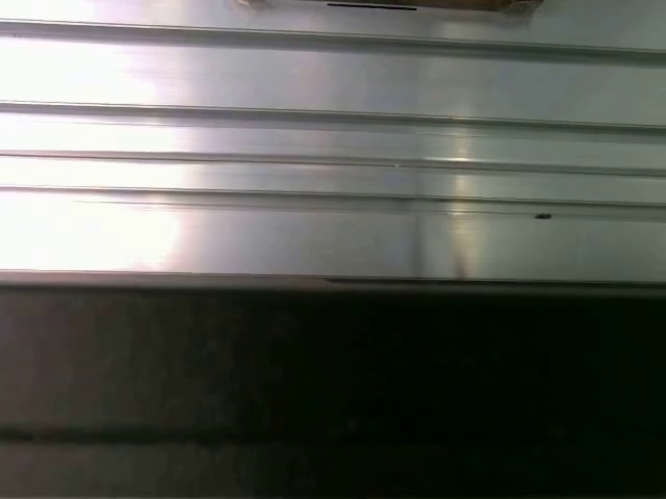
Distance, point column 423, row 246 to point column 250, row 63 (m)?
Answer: I'd say 0.12 meters.
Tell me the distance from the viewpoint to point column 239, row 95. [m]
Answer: 0.20 meters or so.
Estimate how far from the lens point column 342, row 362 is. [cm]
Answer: Estimated at 13 centimeters.
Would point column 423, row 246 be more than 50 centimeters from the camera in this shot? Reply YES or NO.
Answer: NO
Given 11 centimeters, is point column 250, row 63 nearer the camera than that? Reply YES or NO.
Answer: NO
